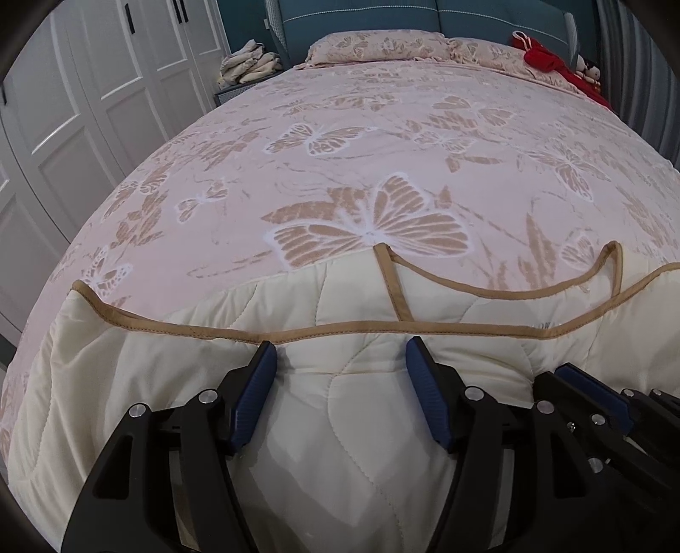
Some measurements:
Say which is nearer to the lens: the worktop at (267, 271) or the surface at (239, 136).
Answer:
no worktop visible
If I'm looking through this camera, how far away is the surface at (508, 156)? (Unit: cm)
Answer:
18.9
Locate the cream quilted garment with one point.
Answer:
(340, 426)
